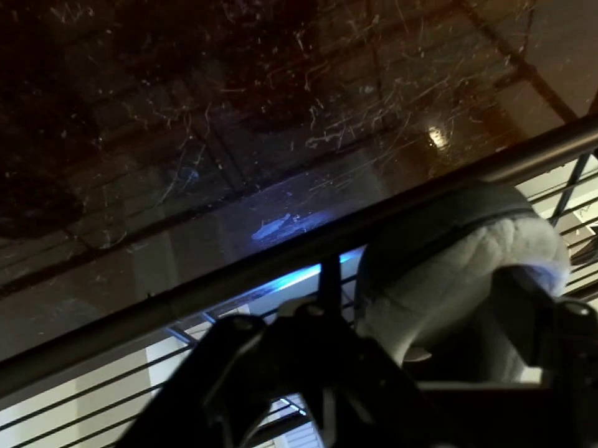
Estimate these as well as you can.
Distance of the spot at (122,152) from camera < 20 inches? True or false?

true

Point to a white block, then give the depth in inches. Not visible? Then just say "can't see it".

can't see it

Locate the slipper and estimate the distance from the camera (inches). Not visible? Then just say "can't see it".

(421,280), 6.8 inches

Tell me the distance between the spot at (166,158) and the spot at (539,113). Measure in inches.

13.2

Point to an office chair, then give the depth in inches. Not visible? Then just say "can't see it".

can't see it

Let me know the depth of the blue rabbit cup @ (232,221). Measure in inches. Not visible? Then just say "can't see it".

can't see it

